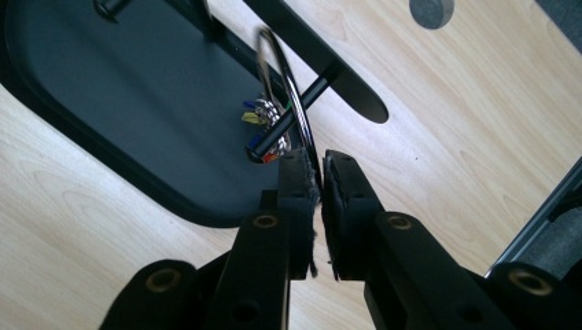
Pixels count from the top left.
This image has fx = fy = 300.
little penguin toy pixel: not in this picture
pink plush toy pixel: no pink plush toy in this image
closest to lens, the spot at x=442, y=120 or the tray near x=102, y=88: the tray near x=102, y=88
